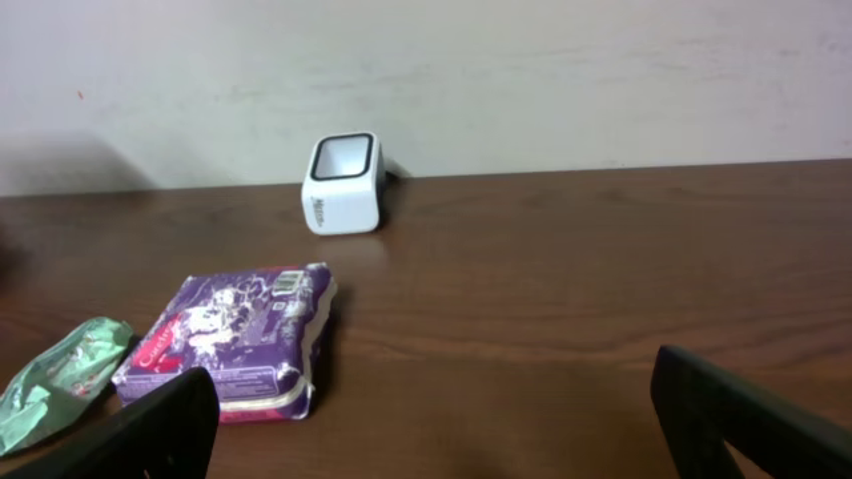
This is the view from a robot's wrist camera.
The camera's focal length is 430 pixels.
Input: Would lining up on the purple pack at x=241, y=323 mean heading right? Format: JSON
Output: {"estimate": false}
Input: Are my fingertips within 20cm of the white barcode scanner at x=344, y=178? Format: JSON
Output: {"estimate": false}
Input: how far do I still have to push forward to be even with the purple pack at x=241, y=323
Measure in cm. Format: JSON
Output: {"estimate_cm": 17.6}
